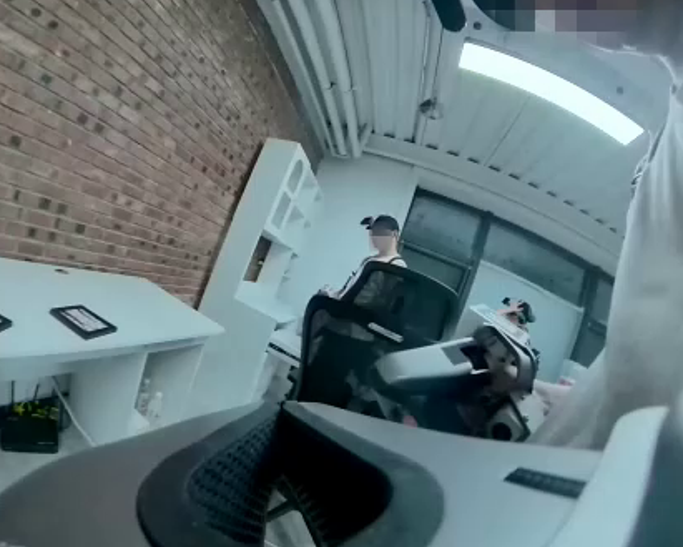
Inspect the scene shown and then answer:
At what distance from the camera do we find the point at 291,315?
1.859 meters

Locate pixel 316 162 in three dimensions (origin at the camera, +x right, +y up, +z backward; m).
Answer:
(-0.249, 1.289, -2.784)

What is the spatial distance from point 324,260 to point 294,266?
31.9 centimetres

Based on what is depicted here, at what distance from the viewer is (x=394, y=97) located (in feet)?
7.001

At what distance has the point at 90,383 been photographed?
0.635 meters

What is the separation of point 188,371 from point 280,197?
1223 mm

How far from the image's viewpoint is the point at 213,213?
1476mm

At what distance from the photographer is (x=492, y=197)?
2.676 metres

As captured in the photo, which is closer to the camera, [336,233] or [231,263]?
[231,263]

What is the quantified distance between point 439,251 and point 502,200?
0.913m

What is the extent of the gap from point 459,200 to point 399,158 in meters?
0.888

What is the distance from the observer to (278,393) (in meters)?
1.950

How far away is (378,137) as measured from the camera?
2.765 m

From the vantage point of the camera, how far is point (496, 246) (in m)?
2.928

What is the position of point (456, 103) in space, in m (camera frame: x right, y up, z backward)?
(1.052, 1.434, -1.954)

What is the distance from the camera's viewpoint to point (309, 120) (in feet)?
7.439

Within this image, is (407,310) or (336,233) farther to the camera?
(336,233)

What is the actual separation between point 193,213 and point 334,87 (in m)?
1.523

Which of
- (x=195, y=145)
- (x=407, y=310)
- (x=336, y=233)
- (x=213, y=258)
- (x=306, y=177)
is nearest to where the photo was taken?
(x=407, y=310)

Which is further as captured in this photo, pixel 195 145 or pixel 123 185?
pixel 195 145

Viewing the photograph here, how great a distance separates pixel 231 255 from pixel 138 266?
2.051ft

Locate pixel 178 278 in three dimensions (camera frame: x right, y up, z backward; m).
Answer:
(-1.008, -0.029, -1.353)

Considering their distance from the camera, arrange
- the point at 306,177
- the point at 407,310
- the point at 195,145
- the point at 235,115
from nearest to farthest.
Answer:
the point at 407,310, the point at 195,145, the point at 235,115, the point at 306,177
